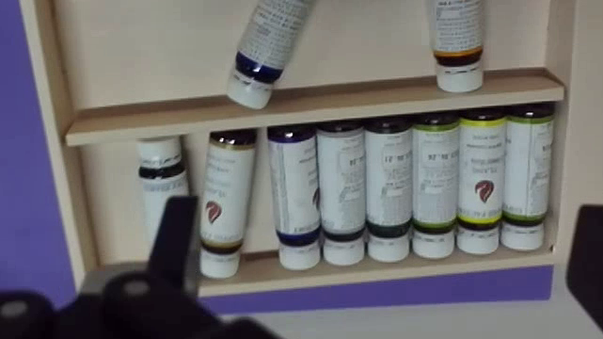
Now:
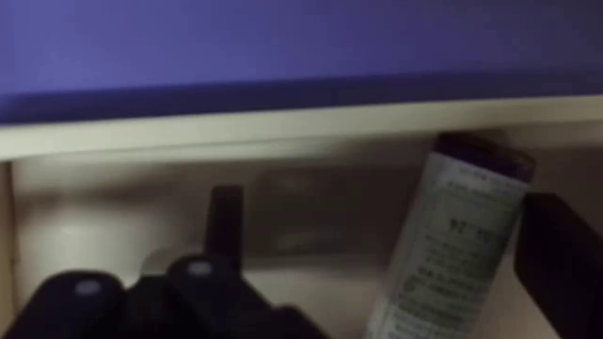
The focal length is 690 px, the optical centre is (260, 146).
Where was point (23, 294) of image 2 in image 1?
[63, 30]
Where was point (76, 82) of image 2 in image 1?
out of view
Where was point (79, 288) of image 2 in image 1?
on the gripper
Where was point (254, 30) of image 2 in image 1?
out of view
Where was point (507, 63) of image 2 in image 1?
out of view
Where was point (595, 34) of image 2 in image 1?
out of view
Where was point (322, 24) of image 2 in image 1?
out of view
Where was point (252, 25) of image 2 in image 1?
out of view
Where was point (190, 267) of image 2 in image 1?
on the gripper
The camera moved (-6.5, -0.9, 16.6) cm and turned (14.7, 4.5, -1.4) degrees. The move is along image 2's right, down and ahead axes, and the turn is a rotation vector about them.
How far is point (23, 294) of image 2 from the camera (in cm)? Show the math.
Same point in image 1: (63, 30)
Lens distortion: small
With the camera's turn undone = (63, 30) rotated by (-14.7, -4.5, 1.4) degrees = (6, 202)
Shift in y = 202 − 294 = -92 px
Pixels from centre = 202 − 146 = 56 px
Depth = (focal length × move down − pixels from centre × move ahead) / shift = (690 × (-0.9) − 56 × 16.6) / (-92) = (-621 − 929.6) / (-92) = -1550.6 / (-92) = 16.9 cm
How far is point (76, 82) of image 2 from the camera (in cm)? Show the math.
Same point in image 1: out of view, so can't triangulate
Depth ≈ 16.7 cm
